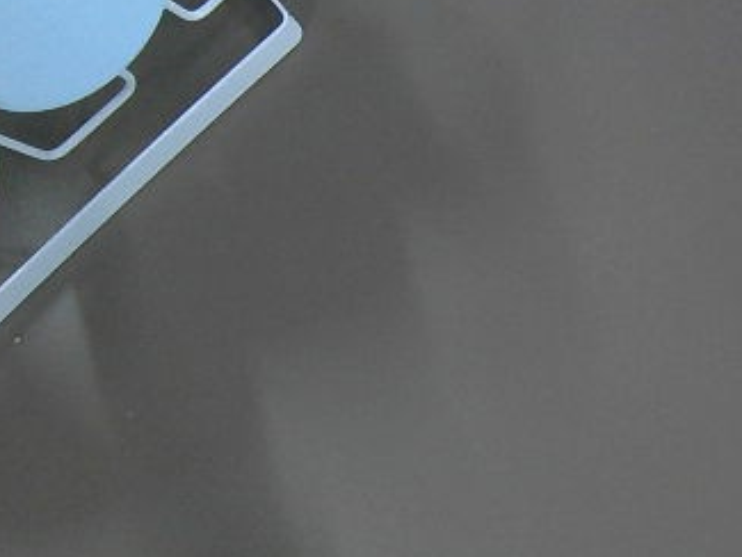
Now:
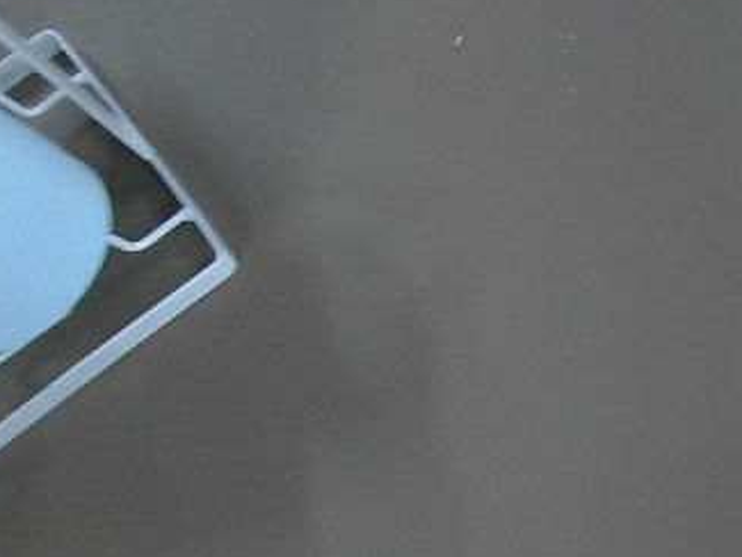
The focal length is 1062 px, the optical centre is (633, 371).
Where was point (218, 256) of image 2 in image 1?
[283, 20]
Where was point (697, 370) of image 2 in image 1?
out of view
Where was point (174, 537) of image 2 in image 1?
[274, 324]
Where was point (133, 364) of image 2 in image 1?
[208, 146]
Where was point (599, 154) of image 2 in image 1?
out of view
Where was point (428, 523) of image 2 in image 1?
[542, 289]
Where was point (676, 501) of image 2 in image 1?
out of view
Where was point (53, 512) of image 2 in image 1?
[143, 308]
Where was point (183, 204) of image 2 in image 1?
out of view
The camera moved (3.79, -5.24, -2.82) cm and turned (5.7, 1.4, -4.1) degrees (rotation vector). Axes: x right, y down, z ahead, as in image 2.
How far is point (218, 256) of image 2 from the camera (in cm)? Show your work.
In image 1: (283, 20)
Lens distortion: small
Corrected for the turn = (283, 20) rotated by (-5.7, -1.4, 4.1) degrees = (286, 107)
Shift in y = 107 − 256 = -149 px
Pixels from centre = 107 − 371 = -264 px
Depth = (focal length × move down − pixels from centre × move ahead) / shift = (1062 × (-5.24) − (-264) × (-2.82)) / (-149) = (-5564.88 − 744.48) / (-149) = -6309.36 / (-149) = 42.3 cm
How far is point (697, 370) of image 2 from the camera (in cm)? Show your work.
In image 1: out of view, so can't triangulate
Depth ≈ 41.3 cm
